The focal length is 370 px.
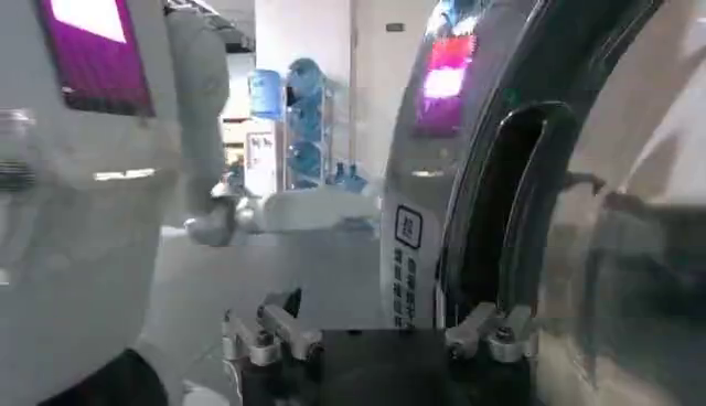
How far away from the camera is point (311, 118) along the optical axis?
1.82 meters

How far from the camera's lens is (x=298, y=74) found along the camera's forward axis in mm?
1791
